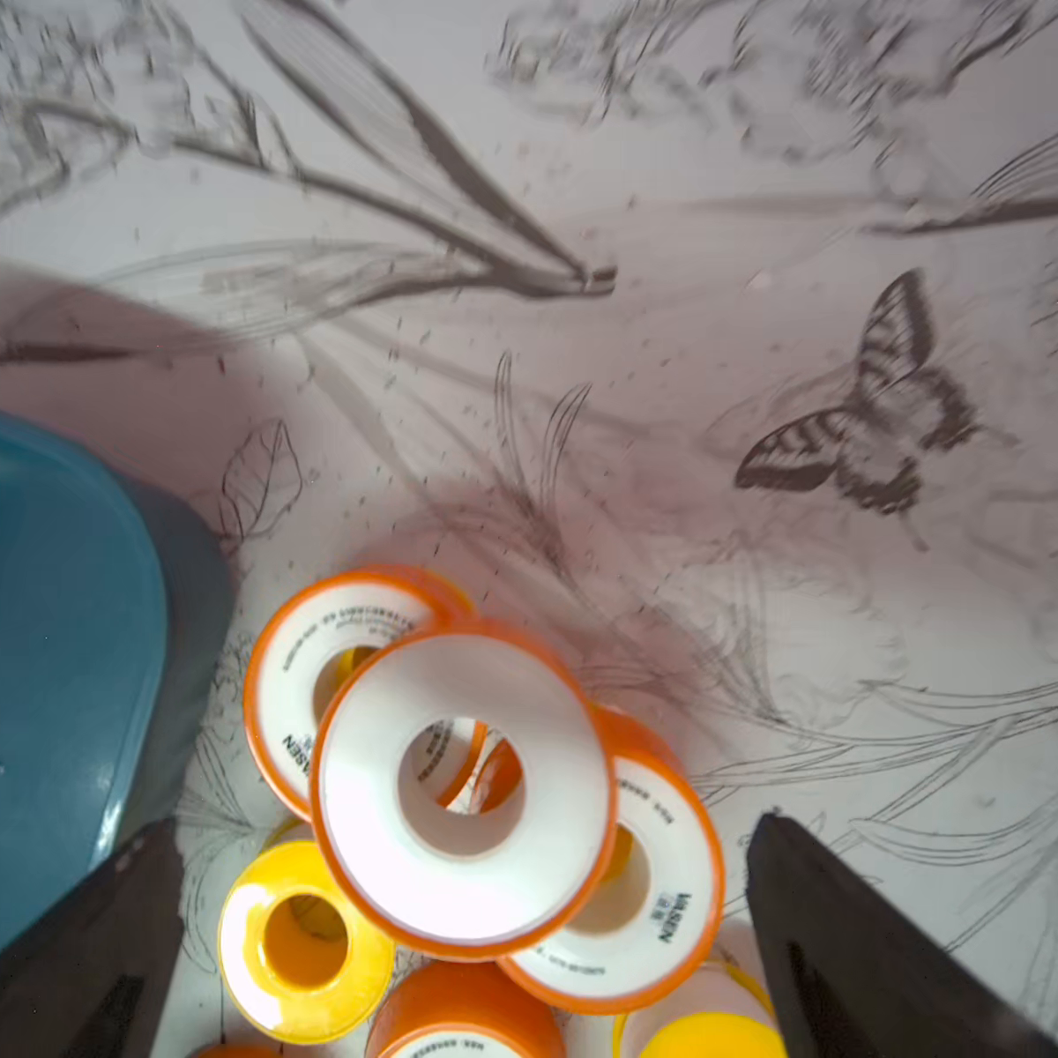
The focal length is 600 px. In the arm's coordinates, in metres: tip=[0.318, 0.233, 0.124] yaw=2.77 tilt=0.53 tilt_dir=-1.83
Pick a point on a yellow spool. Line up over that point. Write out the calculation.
Yellow spool: pixel (307, 960)
Going straight down, the gripper lands at: (486, 732)
Gap right in the image ≈ -0.058 m
Gap up in the image ≈ -0.074 m
Image right, in the arm's axes = (cos(yaw), sin(yaw)) = (cos(2.77), sin(2.77)) = (-0.932, 0.363)
Image up, in the arm's axes = (-sin(yaw), cos(yaw)) = (-0.363, -0.932)
Move = gap right × image right + gap up × image up = -0.058 × (-0.932, 0.363) + (-0.074) × (-0.363, -0.932) = (0.081, 0.048) m
New position = tip + move = (0.318, 0.233) + (0.081, 0.048) = (0.399, 0.281) m
Length of the move = √(0.081² + 0.048²) = 0.094 m
Lined up to begin with (within 0.02 m)? 0.094 ≥ 0.02, so no
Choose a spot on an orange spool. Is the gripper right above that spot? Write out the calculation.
Orange spool: pixel (459, 1008)
Going straight down, the gripper lands at: (486, 732)
Gap right in the image ≈ -0.009 m
Gap up in the image ≈ -0.086 m
Image right, in the arm's axes = (cos(yaw), sin(yaw)) = (cos(2.77), sin(2.77)) = (-0.932, 0.363)
Image up, in the arm's axes = (-sin(yaw), cos(yaw)) = (-0.363, -0.932)
Move = gap right × image right + gap up × image up = -0.009 × (-0.932, 0.363) + (-0.086) × (-0.363, -0.932) = (0.040, 0.077) m
New position = tip + move = (0.318, 0.233) + (0.040, 0.077) = (0.358, 0.310) m
Length of the move = √(0.040² + 0.077²) = 0.087 m
Lined up (within 0.02 m)? 0.087 ≥ 0.02, so no
